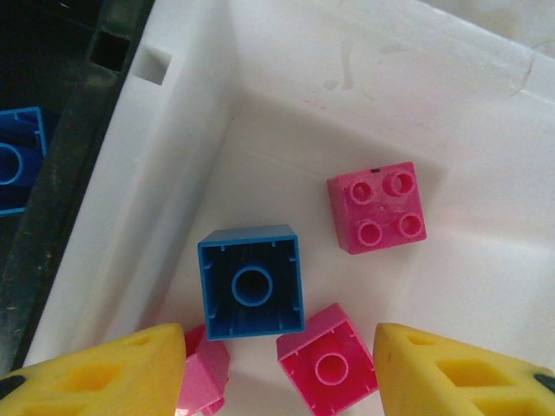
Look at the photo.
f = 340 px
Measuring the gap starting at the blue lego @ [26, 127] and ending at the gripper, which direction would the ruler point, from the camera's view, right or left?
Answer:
Right
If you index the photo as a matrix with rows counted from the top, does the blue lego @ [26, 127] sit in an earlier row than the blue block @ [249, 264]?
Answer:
Yes
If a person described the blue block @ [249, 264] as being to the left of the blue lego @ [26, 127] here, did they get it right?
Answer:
No
